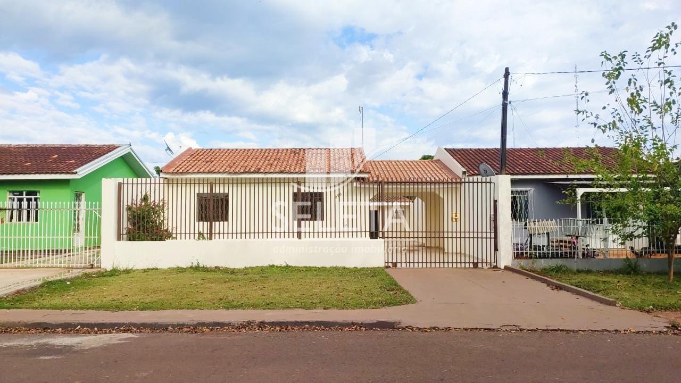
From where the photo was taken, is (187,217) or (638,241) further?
(187,217)

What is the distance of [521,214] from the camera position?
599 inches

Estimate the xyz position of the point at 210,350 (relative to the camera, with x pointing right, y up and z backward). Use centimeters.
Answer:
(-143, -176, -485)

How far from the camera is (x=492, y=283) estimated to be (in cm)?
902

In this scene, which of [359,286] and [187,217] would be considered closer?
[359,286]

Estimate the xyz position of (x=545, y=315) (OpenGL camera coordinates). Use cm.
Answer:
(300, -182, -645)

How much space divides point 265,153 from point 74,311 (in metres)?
11.1

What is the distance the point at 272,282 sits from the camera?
8742mm

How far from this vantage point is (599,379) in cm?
401

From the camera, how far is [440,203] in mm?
16875

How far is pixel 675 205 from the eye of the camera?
8.97 meters

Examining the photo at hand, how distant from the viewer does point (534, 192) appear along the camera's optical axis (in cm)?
1507

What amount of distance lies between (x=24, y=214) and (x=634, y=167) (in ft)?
49.6

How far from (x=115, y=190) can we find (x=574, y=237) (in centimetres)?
1139

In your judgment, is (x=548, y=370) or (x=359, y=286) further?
(x=359, y=286)

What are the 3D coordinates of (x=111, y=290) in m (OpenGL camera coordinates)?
(-4.17, -1.80, -8.03)

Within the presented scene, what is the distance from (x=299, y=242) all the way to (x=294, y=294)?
318 cm

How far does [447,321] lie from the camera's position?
20.0ft

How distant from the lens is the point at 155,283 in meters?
8.56

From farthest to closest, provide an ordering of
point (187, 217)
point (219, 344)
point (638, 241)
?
point (187, 217)
point (638, 241)
point (219, 344)

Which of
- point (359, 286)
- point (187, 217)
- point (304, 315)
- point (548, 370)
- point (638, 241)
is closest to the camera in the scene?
point (548, 370)

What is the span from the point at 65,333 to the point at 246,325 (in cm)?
231

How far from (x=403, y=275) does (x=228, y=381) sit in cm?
637
